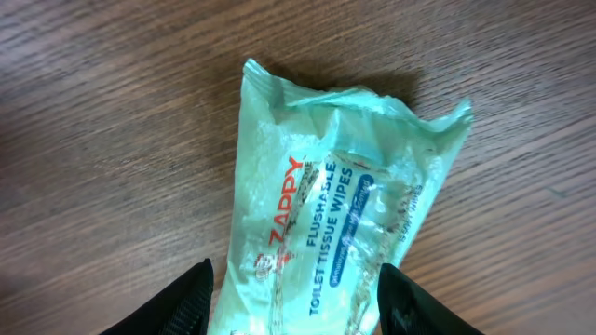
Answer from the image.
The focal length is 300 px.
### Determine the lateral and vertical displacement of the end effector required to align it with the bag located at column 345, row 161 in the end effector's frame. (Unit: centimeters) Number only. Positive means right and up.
[2, 3]

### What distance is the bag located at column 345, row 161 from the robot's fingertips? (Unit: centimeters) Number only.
4

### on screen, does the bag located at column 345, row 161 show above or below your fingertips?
above

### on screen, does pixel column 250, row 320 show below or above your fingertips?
below

